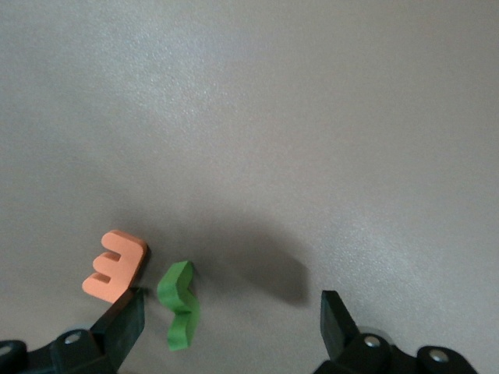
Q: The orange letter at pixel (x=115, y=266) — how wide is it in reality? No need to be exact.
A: 0.02 m.
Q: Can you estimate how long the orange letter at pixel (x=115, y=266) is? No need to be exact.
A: 0.03 m.
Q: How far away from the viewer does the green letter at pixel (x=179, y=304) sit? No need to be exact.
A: 0.13 m.
